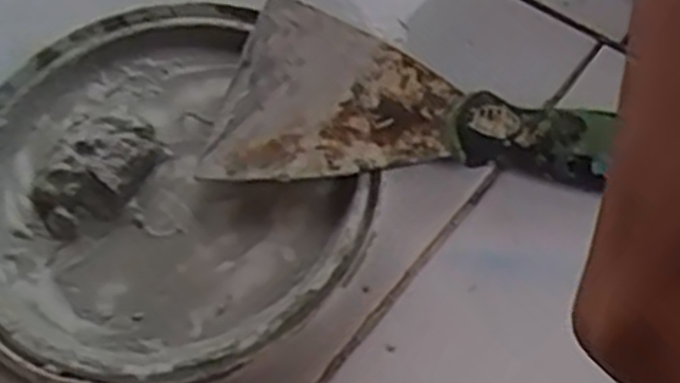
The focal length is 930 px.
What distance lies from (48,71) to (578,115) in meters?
0.230

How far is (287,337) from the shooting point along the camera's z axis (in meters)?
0.340

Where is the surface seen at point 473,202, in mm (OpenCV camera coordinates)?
(54, 4, 374)

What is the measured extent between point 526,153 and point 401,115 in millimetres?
54

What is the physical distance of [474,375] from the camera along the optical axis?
338mm

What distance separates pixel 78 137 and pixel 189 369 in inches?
4.31

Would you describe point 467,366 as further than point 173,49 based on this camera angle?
No

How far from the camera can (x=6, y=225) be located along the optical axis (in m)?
0.383

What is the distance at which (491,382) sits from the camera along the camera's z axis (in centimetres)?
33.5

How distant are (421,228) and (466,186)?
1.03 inches

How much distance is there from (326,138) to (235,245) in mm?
55

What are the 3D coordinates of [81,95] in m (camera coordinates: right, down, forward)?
(-0.113, -0.042, 0.413)

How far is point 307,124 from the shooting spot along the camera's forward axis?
0.379 metres

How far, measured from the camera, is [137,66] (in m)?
0.419

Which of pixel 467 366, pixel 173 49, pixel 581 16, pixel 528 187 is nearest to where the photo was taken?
pixel 467 366

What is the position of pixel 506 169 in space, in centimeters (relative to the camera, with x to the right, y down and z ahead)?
(6.8, -0.9, 37.7)

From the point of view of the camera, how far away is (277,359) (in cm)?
33.9

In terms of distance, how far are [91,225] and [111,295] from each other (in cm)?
3.3

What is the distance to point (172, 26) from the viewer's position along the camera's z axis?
16.71 inches

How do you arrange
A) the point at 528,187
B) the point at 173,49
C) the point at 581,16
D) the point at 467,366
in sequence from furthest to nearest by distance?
1. the point at 581,16
2. the point at 173,49
3. the point at 528,187
4. the point at 467,366

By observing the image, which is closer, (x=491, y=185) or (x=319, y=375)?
(x=319, y=375)

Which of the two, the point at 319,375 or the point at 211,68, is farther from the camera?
the point at 211,68

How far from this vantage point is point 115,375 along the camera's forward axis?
1.121ft
